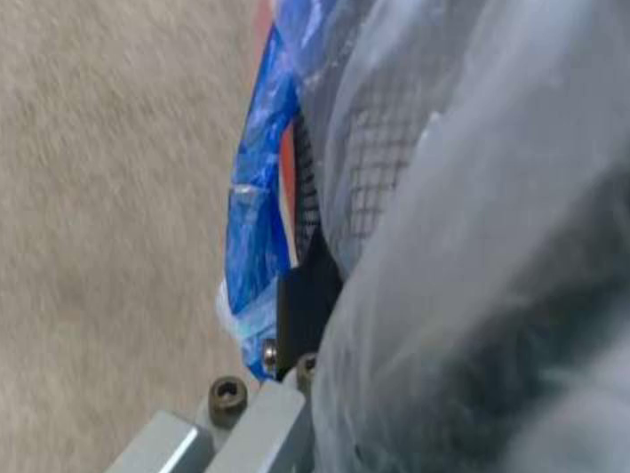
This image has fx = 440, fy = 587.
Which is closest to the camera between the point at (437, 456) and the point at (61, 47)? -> the point at (437, 456)
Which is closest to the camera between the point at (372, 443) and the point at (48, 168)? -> the point at (372, 443)
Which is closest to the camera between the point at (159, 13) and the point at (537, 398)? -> the point at (537, 398)
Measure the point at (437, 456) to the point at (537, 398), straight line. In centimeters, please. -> Estimated: 1.6 centimeters.
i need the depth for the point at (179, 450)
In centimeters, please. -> The point at (179, 450) sits about 7.6 centimeters away.
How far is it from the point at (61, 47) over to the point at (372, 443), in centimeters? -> approx 33.1 centimeters
